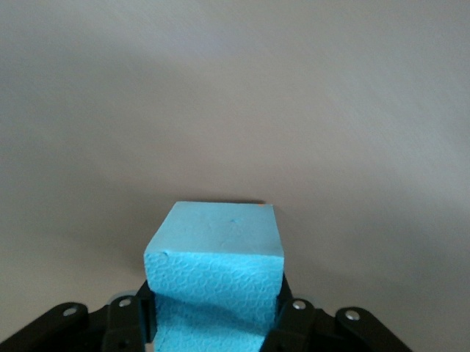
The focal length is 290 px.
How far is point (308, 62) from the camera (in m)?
0.154
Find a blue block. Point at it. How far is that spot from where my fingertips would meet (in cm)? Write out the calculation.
Where the fingertips would meet: at (219, 286), depth ≈ 16.4 cm
Blue block: at (214, 254), depth ≈ 11.5 cm
Ahead = object depth - fingertip depth = 11.5 - 16.4 = -4.9 cm
Right of the fingertips ≈ 0.1 cm
Down from the fingertips ≈ -3.2 cm
Distance = √(ahead² + right² + down²) = √((-4.9)² + 0.1² + (-3.2)²) = 5.9 cm
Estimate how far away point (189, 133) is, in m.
0.166
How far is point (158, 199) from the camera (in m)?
0.178
